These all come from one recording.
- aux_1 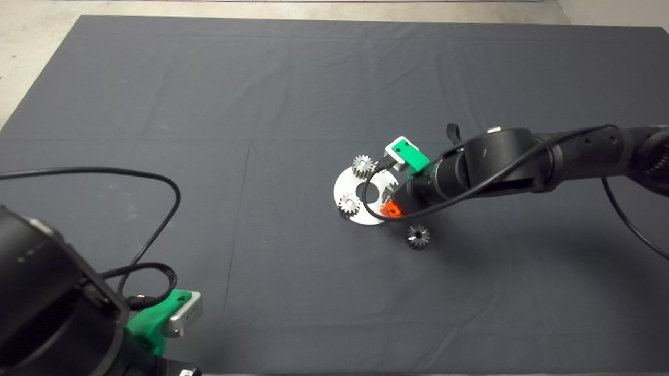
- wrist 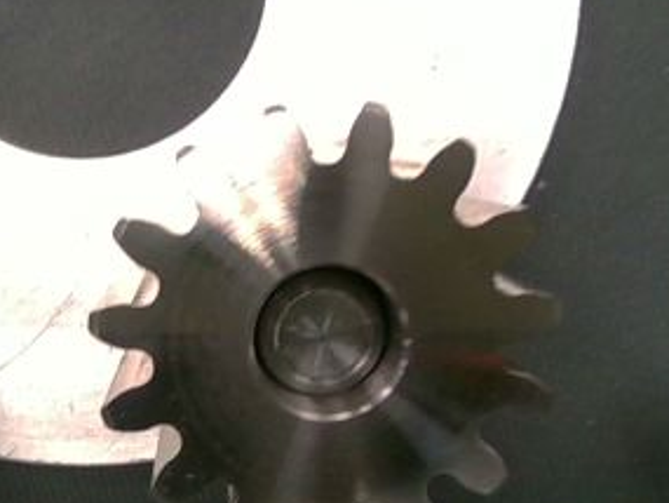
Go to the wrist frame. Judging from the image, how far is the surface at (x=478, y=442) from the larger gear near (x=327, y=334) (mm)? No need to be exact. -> 19 millimetres.
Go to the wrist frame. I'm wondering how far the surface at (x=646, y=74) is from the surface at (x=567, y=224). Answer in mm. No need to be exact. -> 25 millimetres.
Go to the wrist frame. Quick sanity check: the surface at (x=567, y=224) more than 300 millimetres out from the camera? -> No.
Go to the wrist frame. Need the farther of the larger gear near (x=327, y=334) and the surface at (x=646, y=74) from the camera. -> The surface at (x=646, y=74).
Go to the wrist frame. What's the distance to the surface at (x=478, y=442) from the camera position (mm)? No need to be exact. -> 97 millimetres.
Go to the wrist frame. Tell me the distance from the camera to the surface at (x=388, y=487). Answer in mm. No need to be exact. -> 96 millimetres.
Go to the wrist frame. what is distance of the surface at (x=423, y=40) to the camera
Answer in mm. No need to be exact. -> 125 millimetres.
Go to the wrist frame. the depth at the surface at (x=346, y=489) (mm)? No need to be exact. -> 96 millimetres.
